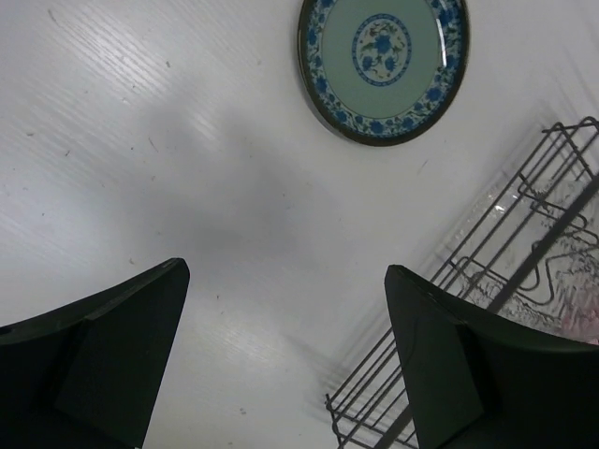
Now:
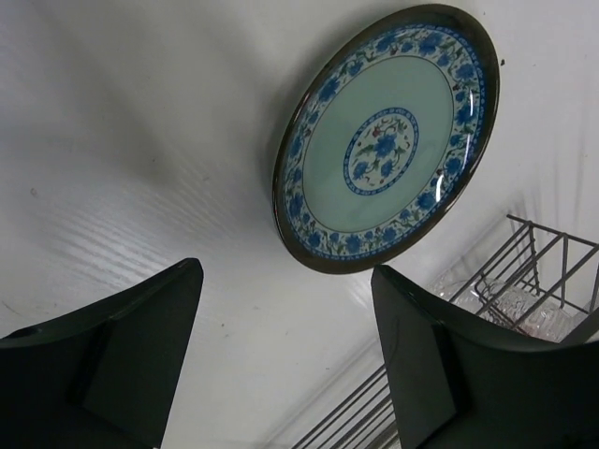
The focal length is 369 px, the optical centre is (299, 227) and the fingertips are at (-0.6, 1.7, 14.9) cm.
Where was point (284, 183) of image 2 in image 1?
[309, 62]
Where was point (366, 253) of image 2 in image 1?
[389, 135]
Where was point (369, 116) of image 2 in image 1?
[363, 20]
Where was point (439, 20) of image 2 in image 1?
out of view
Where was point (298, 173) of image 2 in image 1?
[319, 60]
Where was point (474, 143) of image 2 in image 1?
[460, 38]
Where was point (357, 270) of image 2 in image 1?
[384, 145]
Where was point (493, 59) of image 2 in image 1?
out of view
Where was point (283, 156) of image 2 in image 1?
[303, 39]
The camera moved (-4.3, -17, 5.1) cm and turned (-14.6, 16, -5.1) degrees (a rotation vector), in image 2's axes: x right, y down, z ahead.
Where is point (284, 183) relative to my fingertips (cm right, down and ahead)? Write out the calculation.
Match in image 1: (309, 62)
Lens distortion: small
With the camera's turn undone = (309, 62) rotated by (14.6, -16, 5.1) degrees = (219, -79)
Disparity in y = -79 − 183 = -262 px
Pixels from centre = -79 − 227 = -306 px
Depth = (focal length × move down − pixels from centre × move ahead) / disparity = (369 × (-17) − (-306) × 5.1) / (-262) = (-6273 − (-1560.6)) / (-262) = -4712.4 / (-262) = 18.0 cm
Right of the camera = (x − centre x) × depth / focal length = (284 − 299) × 18.0 / 369 = -0.7 cm
Down from the camera = (y − centre y) × depth / focal length = (183 − 227) × 18.0 / 369 = -2.1 cm
From the fingertips = (right, down, depth) − fingertips = (-0.7, -2.1, 18.0) − (-0.6, 1.7, 14.9) = (-0.1, -3.8, 3.1) cm
Would closing now pinch that exact spot? no
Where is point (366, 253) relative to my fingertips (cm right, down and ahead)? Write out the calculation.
Match in image 1: (389, 135)
Lens distortion: small
With the camera's turn undone = (389, 135) rotated by (14.6, -16, 5.1) degrees = (300, 35)
Disparity in y = 35 − 253 = -218 px
Pixels from centre = 35 − 227 = -192 px
Depth = (focal length × move down − pixels from centre × move ahead) / disparity = (369 × (-17) − (-192) × 5.1) / (-218) = (-6273 − (-979.2)) / (-218) = -5293.8 / (-218) = 24.3 cm
Right of the camera = (x − centre x) × depth / focal length = (366 − 299) × 24.3 / 369 = 4.4 cm
Down from the camera = (y − centre y) × depth / focal length = (253 − 227) × 24.3 / 369 = 1.7 cm
From the fingertips = (right, down, depth) − fingertips = (4.4, 1.7, 24.3) − (-0.6, 1.7, 14.9) = (5.0, 0.0, 9.4) cm
Would closing now pinch that exact spot? no
